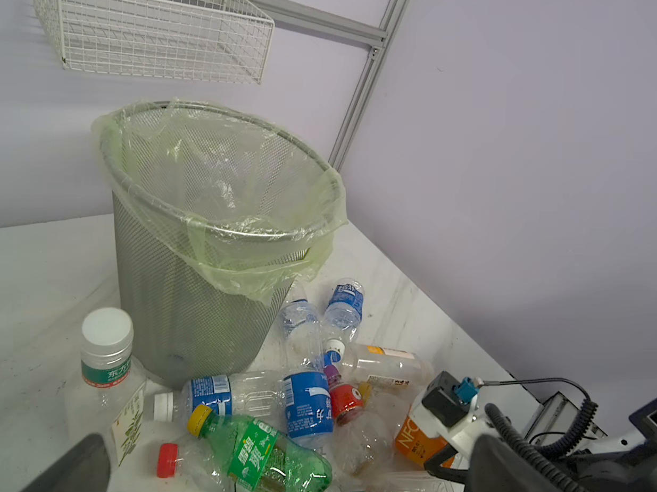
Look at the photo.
After a horizontal flip of the picture, would the white cap at pixel (161, 399) sit further to the right or left than the green bottle at pixel (272, 466)?
right
Scanning the picture right to left like Arabic text, which would you reach first, the green bottle at pixel (272, 466) or the white cap at pixel (161, 399)?
the green bottle
